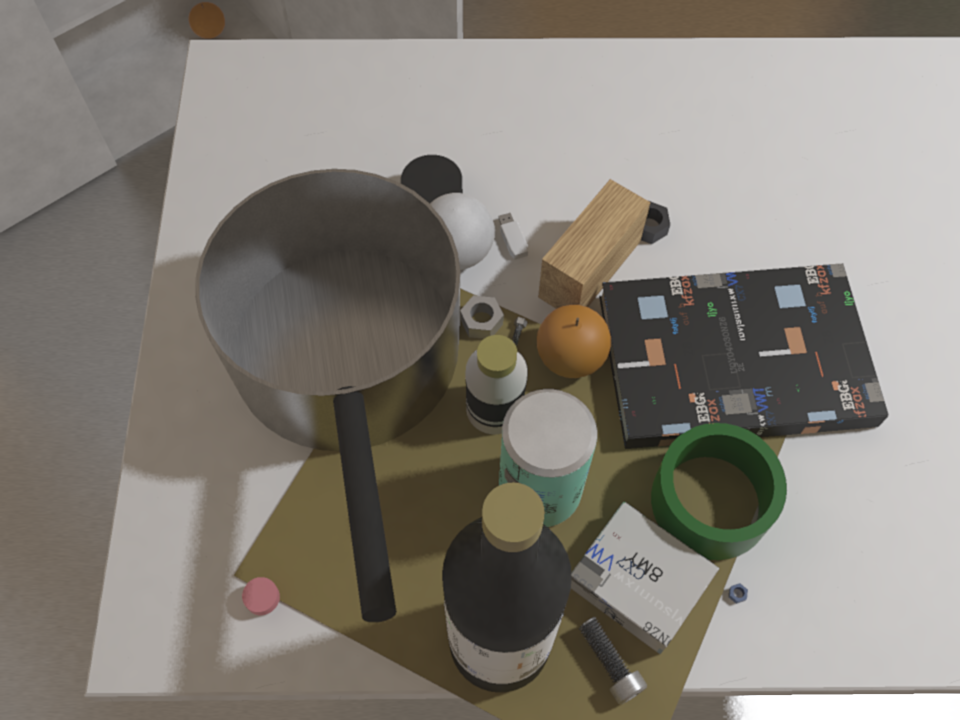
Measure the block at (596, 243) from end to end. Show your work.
Real size ≈ 11.9 cm
Endpoints: (549, 303), (636, 194)
Size in the image = √((636 − 549)² + (303 − 194)²) = 139 px
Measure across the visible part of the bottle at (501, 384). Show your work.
Real size ≈ 4.5 cm
Endpoints: (466, 384), (525, 384)
Size in the image = 525 − 466 = 59 px
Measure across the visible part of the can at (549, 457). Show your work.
Real size ≈ 6.2 cm
Endpoints: (501, 444), (588, 468)
Size in the image = √((588 − 501)² + (468 − 444)²) = 90 px
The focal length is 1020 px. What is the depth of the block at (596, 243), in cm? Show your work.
Depth = focal length × real size ÷ size in the image = 1020 × 11.9 ÷ 139 = 87.3 cm
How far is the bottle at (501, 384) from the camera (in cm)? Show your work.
Depth = focal length × real size ÷ size in the image = 1020 × 4.5 ÷ 59 = 77.8 cm
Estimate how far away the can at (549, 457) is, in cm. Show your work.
Depth = focal length × real size ÷ size in the image = 1020 × 6.2 ÷ 90 = 70.3 cm
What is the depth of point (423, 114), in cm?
99.1
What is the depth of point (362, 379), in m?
0.855
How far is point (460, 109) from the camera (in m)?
0.994
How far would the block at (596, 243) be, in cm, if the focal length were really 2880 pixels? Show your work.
Depth = focal length × real size ÷ size in the image = 2880 × 11.9 ÷ 139 = 246.6 cm
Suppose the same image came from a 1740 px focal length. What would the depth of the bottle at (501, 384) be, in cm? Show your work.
Depth = focal length × real size ÷ size in the image = 1740 × 4.5 ÷ 59 = 132.7 cm
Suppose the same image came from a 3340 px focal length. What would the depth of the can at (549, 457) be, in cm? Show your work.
Depth = focal length × real size ÷ size in the image = 3340 × 6.2 ÷ 90 = 230.1 cm
